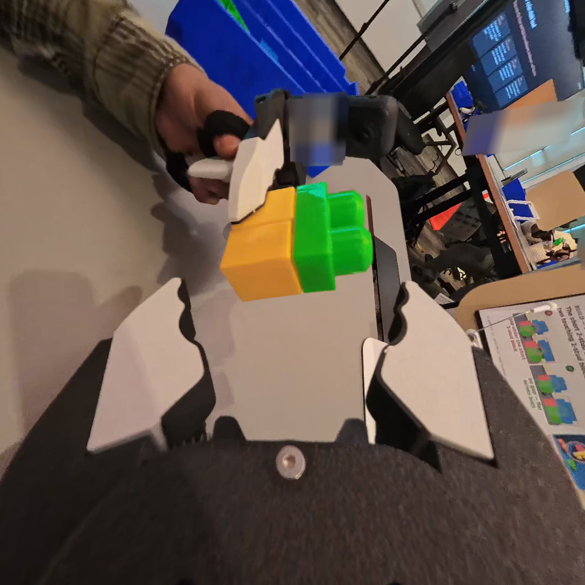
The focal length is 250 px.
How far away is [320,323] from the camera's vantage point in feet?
1.23

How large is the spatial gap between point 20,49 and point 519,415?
1.385 feet

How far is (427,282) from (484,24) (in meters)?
2.96

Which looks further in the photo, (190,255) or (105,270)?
(190,255)

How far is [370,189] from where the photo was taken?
25.29 inches

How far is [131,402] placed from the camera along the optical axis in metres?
0.06

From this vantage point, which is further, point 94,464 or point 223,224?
point 223,224

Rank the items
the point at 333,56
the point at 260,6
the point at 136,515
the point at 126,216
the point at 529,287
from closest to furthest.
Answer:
the point at 136,515 → the point at 126,216 → the point at 529,287 → the point at 260,6 → the point at 333,56

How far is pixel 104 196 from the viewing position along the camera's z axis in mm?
236

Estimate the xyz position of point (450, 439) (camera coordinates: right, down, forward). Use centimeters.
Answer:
(3.7, 3.4, 5.7)

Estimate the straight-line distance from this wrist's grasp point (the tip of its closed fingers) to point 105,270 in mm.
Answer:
184

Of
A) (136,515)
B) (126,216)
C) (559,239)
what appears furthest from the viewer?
(559,239)

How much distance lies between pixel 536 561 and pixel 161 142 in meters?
0.31

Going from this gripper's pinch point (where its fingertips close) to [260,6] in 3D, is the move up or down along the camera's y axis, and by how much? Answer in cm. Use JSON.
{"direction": "up", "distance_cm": 47.1}

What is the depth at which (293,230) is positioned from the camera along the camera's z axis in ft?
0.43

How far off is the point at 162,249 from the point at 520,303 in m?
0.44

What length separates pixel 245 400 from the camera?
0.873 ft

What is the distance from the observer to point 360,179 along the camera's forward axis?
0.62 m

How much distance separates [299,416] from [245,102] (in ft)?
1.47

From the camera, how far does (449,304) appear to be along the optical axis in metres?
1.16

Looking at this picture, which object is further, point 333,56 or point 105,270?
point 333,56

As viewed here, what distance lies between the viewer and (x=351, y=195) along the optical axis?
14.2 centimetres

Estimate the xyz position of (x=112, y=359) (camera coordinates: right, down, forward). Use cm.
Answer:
(-5.5, 2.1, 7.5)

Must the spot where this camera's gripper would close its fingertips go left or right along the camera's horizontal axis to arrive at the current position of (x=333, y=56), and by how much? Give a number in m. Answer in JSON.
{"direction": "right", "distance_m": 0.078}

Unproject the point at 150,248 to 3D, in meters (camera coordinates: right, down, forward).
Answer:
(-0.144, -0.045, 0.250)

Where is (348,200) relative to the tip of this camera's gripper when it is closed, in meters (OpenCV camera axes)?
(0.032, -0.044, -0.003)

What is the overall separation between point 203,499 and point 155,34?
328 mm
